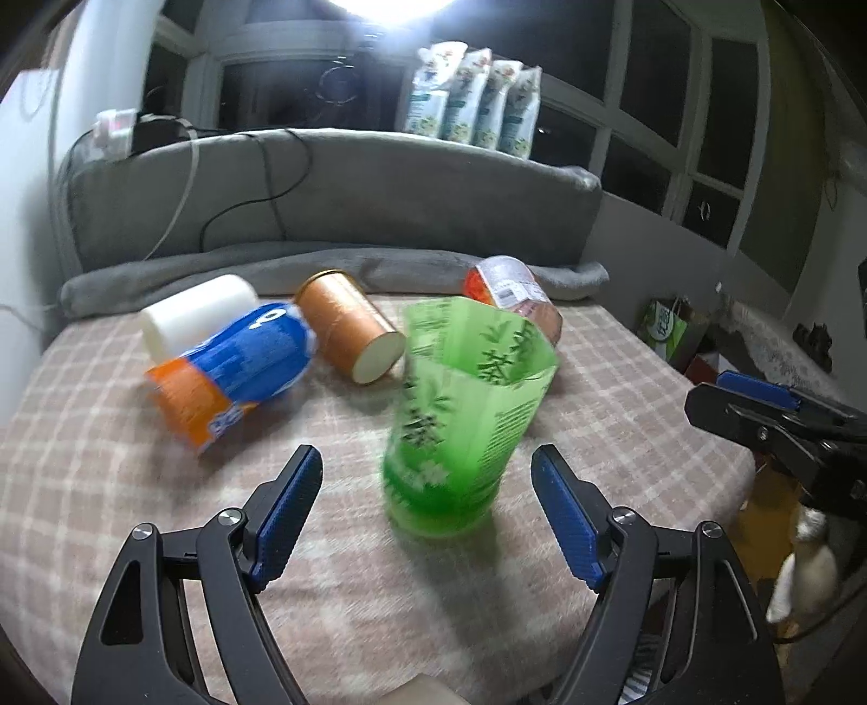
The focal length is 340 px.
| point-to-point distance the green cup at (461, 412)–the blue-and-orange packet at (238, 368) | 0.15 m |
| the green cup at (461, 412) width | 0.05 m |
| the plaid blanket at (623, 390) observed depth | 0.31 m |
